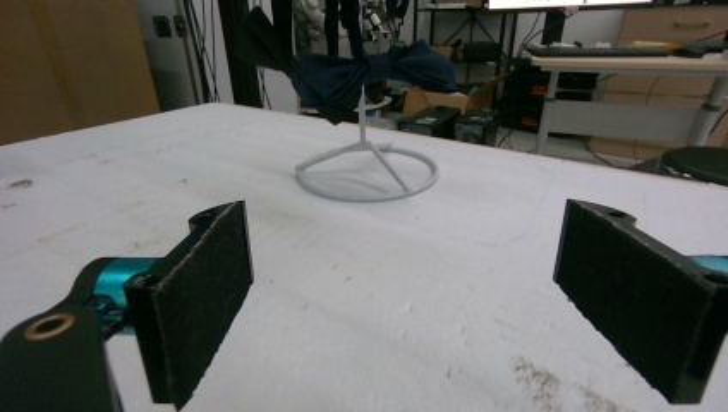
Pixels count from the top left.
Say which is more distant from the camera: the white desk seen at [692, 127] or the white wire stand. The white desk is further away.
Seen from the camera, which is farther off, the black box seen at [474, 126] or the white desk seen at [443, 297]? The black box, by depth.
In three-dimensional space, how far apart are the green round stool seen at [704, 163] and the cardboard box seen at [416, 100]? 1.961 m or so.
